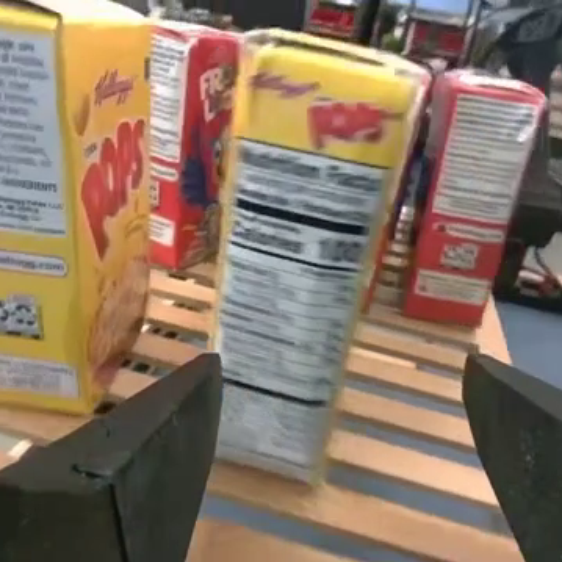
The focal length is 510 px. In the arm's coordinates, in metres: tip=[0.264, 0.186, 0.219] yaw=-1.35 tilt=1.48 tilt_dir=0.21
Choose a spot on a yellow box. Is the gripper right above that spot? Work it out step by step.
Yellow box: pixel (24, 71)
Where the gripper would land: below the image
Error right in the image: about -0.084 m
Error up in the image: about 0.041 m
Image right, in the arm's axes = (cos(yaw), sin(yaw)) = (cos(-1.35), sin(-1.35)) = (0.219, -0.976)
Image up, in the arm's axes = (-sin(yaw), cos(yaw)) = (0.976, 0.219)
Move = error right * image right + error up * image up = -0.084 * (0.219, -0.976) + 0.041 * (0.976, 0.219) = (0.022, 0.091) m
Goal = tip + move = (0.264, 0.186) + (0.022, 0.091) = (0.286, 0.277) m
Length of the move = sqrt(0.022^2 + 0.091^2) = 0.094 m
Lined up (within 0.02 m)? 0.094 >= 0.02, so no
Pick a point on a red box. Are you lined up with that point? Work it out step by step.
Red box: pixel (487, 108)
Where the gripper would land: below the image
Error right in the image: about 0.068 m
Error up in the image: about 0.147 m
Image right, in the arm's axes = (cos(yaw), sin(yaw)) = (cos(-1.35), sin(-1.35)) = (0.219, -0.976)
Image up, in the arm's axes = (-sin(yaw), cos(yaw)) = (0.976, 0.219)
Move = error right * image right + error up * image up = 0.068 * (0.219, -0.976) + 0.147 * (0.976, 0.219) = (0.158, -0.034) m
Goal = tip + move = (0.264, 0.186) + (0.158, -0.034) = (0.422, 0.152) m
Length of the move = sqrt(0.158^2 + (-0.034)^2) = 0.162 m
Lined up (within 0.02 m)? 0.162 >= 0.02, so no
